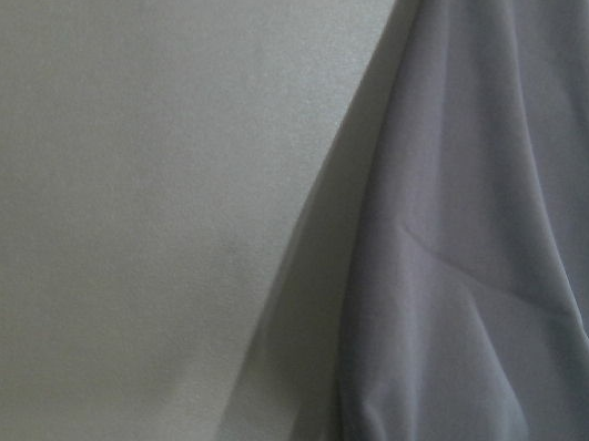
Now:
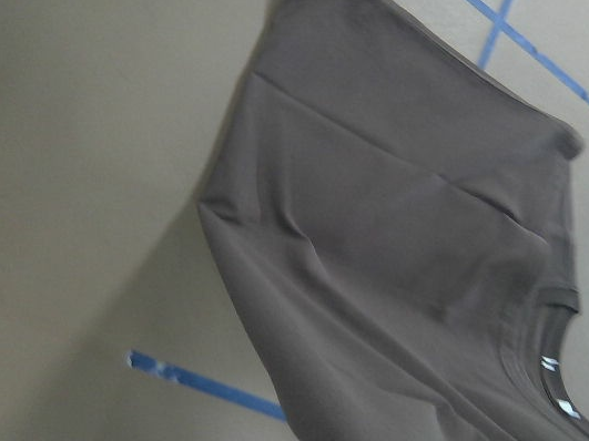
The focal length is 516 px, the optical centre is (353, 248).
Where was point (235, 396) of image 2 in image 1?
out of view
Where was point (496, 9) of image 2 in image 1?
out of view
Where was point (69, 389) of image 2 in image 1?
out of view
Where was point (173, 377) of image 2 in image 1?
out of view
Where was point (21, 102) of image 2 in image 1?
out of view
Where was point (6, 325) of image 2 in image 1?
out of view
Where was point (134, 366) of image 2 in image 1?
out of view
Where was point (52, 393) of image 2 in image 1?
out of view
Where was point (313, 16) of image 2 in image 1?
out of view
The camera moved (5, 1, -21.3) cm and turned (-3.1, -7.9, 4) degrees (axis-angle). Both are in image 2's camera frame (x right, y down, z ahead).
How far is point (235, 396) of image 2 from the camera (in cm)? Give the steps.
Match in image 1: out of view, so can't triangulate
Estimated depth ≈ 37.9 cm
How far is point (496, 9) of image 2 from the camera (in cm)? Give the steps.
Match in image 1: out of view, so can't triangulate
Estimated depth ≈ 48.0 cm
